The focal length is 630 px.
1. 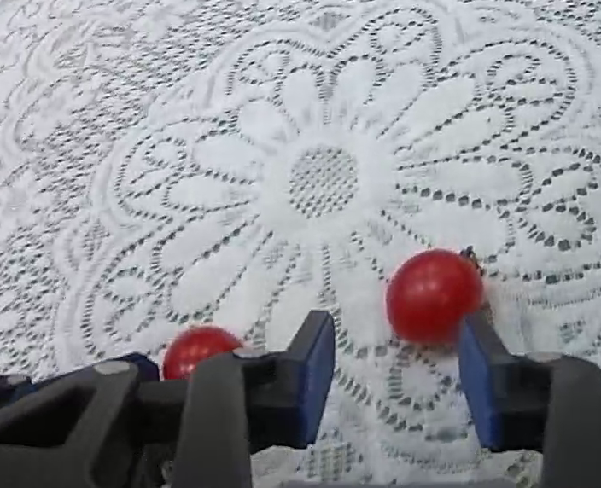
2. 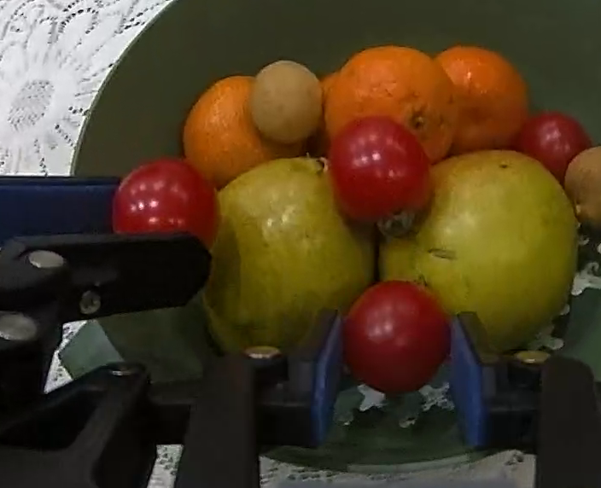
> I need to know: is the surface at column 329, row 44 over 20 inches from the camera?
no
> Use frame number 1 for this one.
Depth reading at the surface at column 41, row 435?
3.3 inches
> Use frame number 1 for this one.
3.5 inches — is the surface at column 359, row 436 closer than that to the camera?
no
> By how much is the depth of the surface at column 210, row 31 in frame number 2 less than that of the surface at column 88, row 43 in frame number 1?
6.7 inches
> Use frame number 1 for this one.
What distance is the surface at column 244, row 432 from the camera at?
3.1 inches
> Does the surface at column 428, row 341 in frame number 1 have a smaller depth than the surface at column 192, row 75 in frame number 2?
yes
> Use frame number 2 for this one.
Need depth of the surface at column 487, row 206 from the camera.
7.0 inches
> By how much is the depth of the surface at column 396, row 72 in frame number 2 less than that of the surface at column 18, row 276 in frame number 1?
3.7 inches
